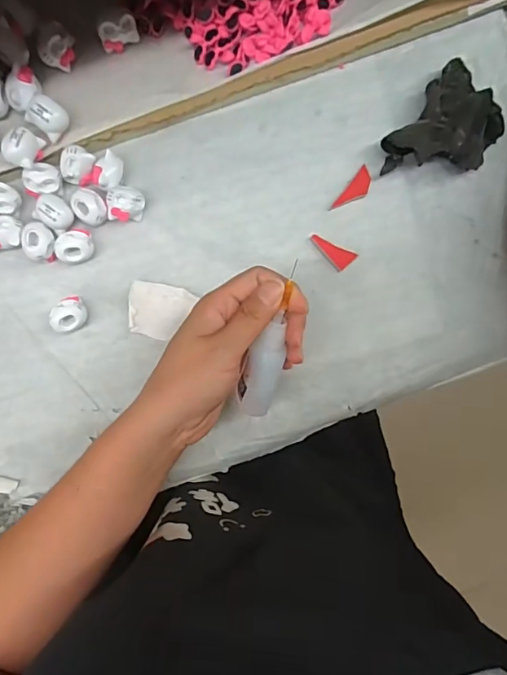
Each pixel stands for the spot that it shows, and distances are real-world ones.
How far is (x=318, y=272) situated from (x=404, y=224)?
0.240 feet

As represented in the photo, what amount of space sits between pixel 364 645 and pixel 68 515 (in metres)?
0.17

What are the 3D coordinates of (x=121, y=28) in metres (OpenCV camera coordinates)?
(-0.087, -0.200, 0.327)

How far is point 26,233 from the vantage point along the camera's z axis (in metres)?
0.32

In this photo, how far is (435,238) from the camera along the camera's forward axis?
1.186 feet

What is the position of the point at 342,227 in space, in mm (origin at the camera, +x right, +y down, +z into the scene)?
(64, -78, 354)

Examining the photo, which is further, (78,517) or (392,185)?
(392,185)

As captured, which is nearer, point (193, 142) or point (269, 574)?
point (269, 574)

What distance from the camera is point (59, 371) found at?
0.34 m

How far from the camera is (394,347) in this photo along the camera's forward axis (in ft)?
1.16

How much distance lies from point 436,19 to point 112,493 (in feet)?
1.27

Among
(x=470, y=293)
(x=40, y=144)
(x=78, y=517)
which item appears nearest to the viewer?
(x=78, y=517)

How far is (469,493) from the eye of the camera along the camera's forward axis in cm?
48.2

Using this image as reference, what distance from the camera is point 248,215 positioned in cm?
35.2

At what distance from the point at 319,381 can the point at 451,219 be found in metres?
0.15

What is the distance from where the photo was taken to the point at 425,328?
35.6 centimetres

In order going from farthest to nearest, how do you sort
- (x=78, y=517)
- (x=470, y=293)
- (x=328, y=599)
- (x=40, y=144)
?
(x=470, y=293) → (x=40, y=144) → (x=78, y=517) → (x=328, y=599)

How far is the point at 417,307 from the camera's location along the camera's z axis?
35.5 cm

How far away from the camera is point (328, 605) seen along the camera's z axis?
0.22 meters

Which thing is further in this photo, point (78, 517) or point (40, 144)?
point (40, 144)

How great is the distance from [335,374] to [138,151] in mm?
212

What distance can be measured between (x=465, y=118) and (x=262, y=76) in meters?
0.14

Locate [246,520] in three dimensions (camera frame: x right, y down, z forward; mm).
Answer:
(-5, 118, 300)
